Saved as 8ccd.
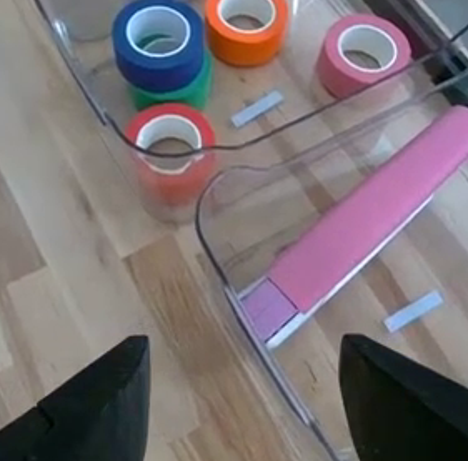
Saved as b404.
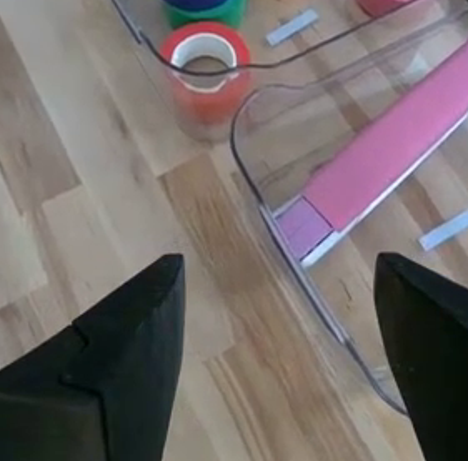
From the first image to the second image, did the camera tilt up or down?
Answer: Down
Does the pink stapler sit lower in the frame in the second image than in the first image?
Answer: No
